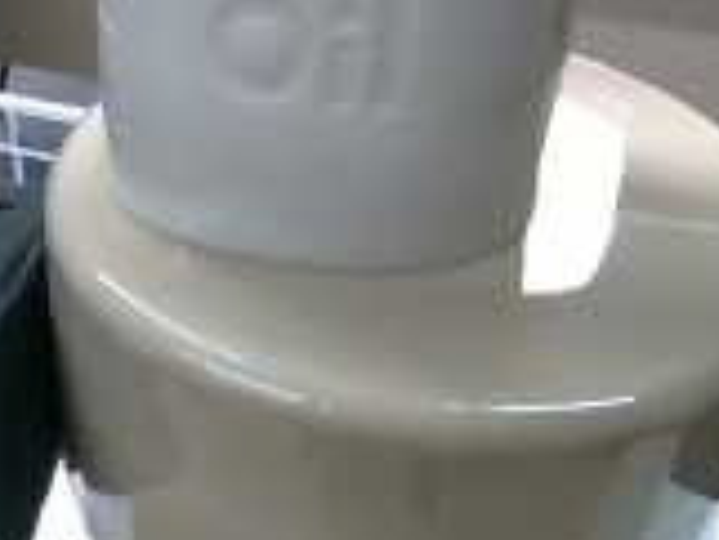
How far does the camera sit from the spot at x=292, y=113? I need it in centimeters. 5.2 cm.
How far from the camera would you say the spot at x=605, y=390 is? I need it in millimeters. 54 mm.
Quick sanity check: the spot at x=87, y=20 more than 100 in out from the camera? No.
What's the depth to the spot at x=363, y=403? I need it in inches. 2.0 in.
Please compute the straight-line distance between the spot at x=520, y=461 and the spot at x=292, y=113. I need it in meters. 0.022 m.
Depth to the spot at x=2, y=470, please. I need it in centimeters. 7.3 cm.
